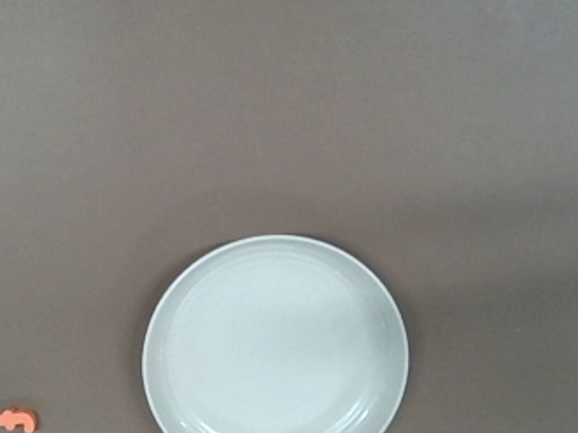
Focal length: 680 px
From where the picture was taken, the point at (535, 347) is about 550 mm away.
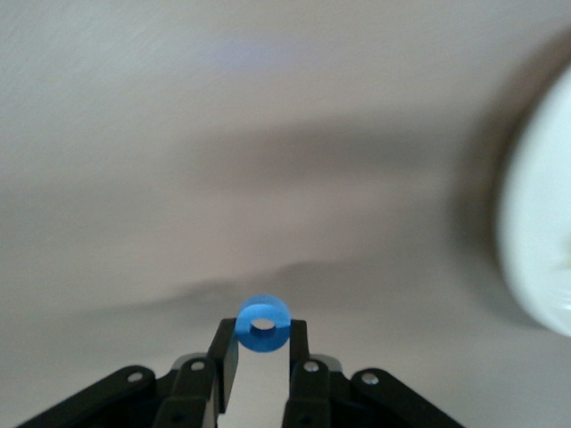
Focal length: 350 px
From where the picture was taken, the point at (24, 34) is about 153 mm away.
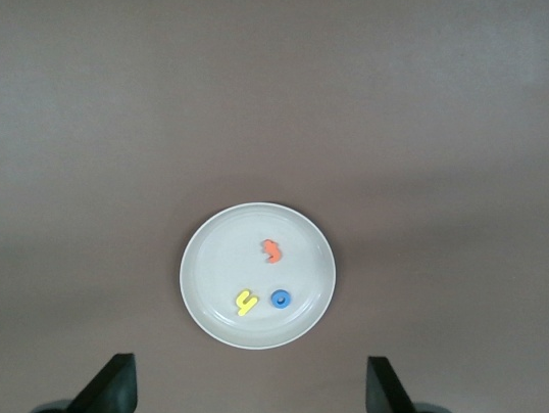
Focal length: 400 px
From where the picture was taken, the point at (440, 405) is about 586 mm away.
